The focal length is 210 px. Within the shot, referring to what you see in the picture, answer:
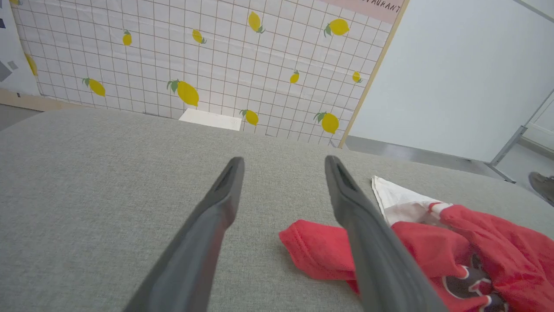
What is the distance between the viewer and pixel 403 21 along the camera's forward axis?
0.879 meters

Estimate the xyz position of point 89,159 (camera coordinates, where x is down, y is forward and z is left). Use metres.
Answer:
(0.014, 0.243, 0.219)

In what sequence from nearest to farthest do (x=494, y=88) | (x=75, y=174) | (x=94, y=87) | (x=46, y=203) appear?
1. (x=46, y=203)
2. (x=75, y=174)
3. (x=94, y=87)
4. (x=494, y=88)

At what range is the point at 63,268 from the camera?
0.147 m

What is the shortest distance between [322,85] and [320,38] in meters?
0.167

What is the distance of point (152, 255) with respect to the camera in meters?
0.168

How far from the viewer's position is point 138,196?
0.698 feet

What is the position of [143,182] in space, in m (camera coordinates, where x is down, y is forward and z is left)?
(0.038, 0.230, 0.144)

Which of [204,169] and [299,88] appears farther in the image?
[299,88]

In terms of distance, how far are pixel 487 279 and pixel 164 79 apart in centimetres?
94.2

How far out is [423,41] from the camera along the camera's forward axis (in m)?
0.928

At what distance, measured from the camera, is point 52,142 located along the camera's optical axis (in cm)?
26.0

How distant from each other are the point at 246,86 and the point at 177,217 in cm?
69.3

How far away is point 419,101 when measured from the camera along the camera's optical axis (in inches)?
42.87

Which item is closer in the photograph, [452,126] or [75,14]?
[75,14]

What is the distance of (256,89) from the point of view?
83.1cm

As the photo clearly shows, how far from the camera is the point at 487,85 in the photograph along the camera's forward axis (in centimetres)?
105.0

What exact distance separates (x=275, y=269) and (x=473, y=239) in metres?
0.176

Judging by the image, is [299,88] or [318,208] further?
[299,88]

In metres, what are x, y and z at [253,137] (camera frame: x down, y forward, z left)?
(-0.019, 0.368, 0.038)

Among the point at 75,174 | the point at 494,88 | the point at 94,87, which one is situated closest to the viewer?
the point at 75,174

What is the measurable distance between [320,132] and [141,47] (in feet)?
2.484

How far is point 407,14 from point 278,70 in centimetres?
61.5
